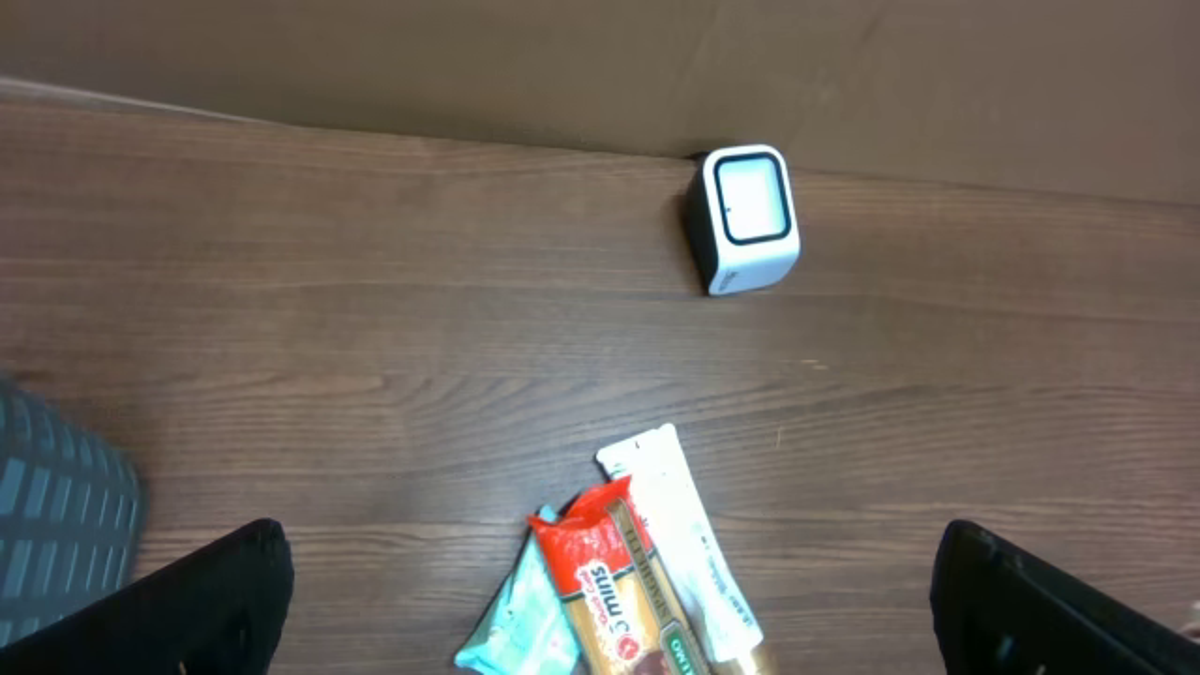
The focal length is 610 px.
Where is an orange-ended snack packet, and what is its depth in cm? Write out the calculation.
Location: (619, 599)
Edges: (567, 614), (664, 574)
Apparent size = sqrt((664 - 567)^2 + (614 - 574)^2) = 105 px
Real size ≈ 8.0 cm
Distance = focal length * real size / apparent size = 610 * 8.0 / 105 = 46.5 cm
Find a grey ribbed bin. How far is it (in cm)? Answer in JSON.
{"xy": [68, 479], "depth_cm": 35.3}
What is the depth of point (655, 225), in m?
0.637
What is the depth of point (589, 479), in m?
0.530
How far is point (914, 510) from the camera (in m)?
0.581
